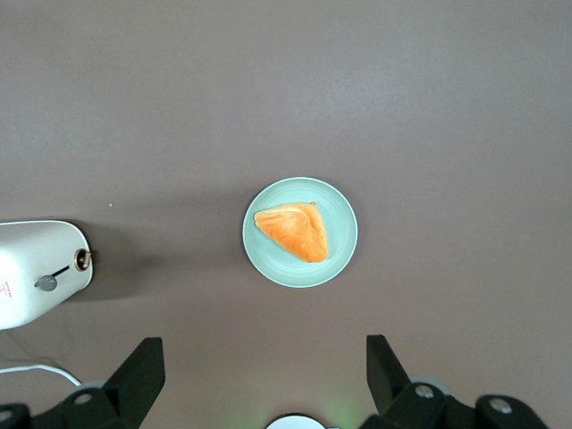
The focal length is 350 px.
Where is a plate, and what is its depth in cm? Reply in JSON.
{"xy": [277, 264], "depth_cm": 62.3}
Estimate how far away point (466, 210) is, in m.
0.61
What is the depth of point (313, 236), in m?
0.59
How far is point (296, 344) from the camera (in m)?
0.67
